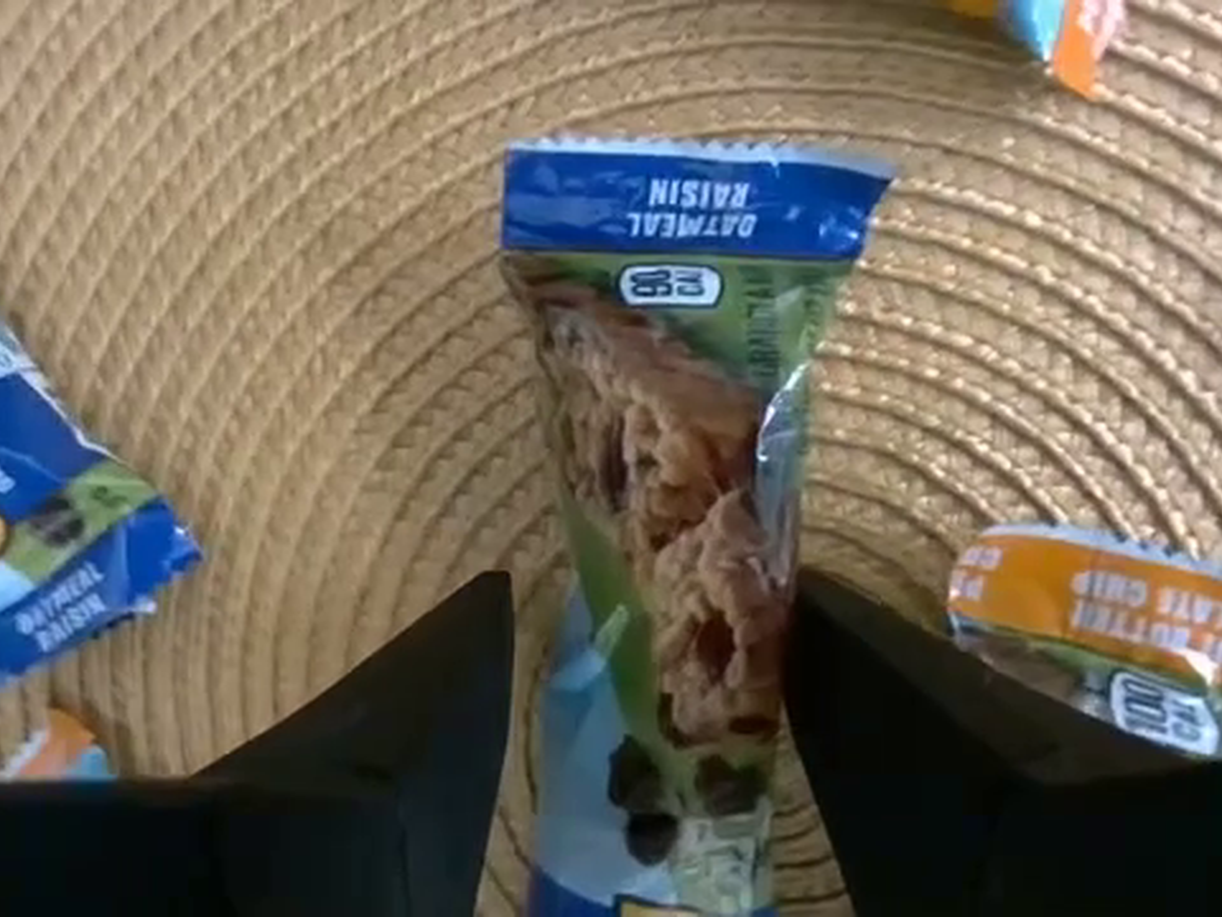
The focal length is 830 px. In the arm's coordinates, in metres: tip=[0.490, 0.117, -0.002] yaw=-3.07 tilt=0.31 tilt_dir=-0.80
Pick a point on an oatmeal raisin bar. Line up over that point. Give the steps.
Oatmeal raisin bar: pixel (681, 485)
Spot straight below the gripper: (638, 602)
Offset right in the picture: about 0.006 m
Offset up in the picture: about 0.019 m
Picture right, in the arm's axes = (cos(yaw), sin(yaw)) = (cos(-3.07), sin(-3.07)) = (-0.997, -0.072)
Picture up, in the arm's axes = (-sin(yaw), cos(yaw)) = (0.072, -0.997)
Move = offset right * picture right + offset up * picture up = 0.006 * (-0.997, -0.072) + 0.019 * (0.072, -0.997) = (-0.005, -0.019) m
New position = tip + move = (0.490, 0.117) + (-0.005, -0.019) = (0.485, 0.098) m
Distance to move = sqrt((-0.005)^2 + (-0.019)^2) = 0.01965 m
Lined up already (within 0.02 m)? 0.01965 < 0.02, so yes
